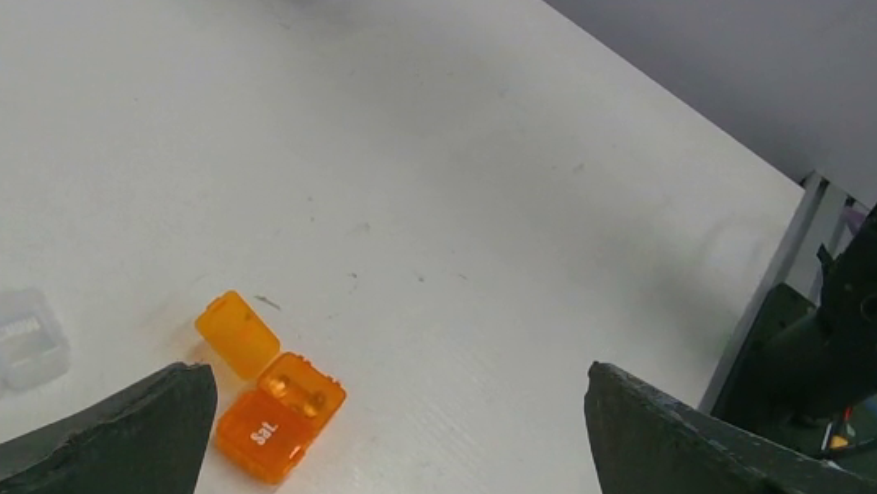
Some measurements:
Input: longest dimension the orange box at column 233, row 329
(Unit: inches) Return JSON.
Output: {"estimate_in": 1.5}
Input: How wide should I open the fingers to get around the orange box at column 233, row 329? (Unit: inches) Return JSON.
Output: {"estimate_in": 1.0}
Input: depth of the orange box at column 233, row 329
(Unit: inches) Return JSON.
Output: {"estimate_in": 12.0}
